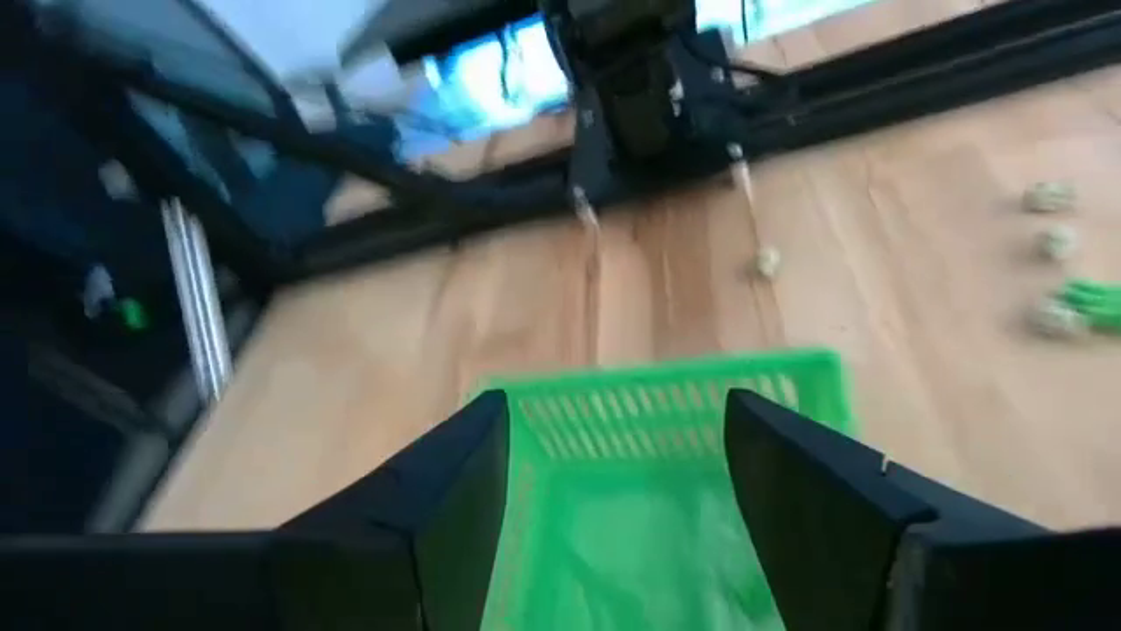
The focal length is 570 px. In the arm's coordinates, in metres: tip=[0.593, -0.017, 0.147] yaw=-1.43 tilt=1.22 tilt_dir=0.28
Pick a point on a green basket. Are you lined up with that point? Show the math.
Green basket: pixel (624, 544)
Spot straight below the gripper: below the image
Gap right in the image ≈ -0.041 m
Gap up in the image ≈ 0.044 m
Image right, in the arm's axes = (cos(yaw), sin(yaw)) = (cos(-1.43), sin(-1.43)) = (0.140, -0.990)
Image up, in the arm's axes = (-sin(yaw), cos(yaw)) = (0.990, 0.140)
Move = gap right * image right + gap up * image up = -0.041 * (0.140, -0.990) + 0.044 * (0.990, 0.140) = (0.038, 0.047) m
Goal = tip + move = (0.593, -0.017) + (0.038, 0.047) = (0.631, 0.030) m
Length of the move = sqrt(0.038^2 + 0.047^2) = 0.060 m
Lined up (within 0.02 m)? 0.060 >= 0.02, so no
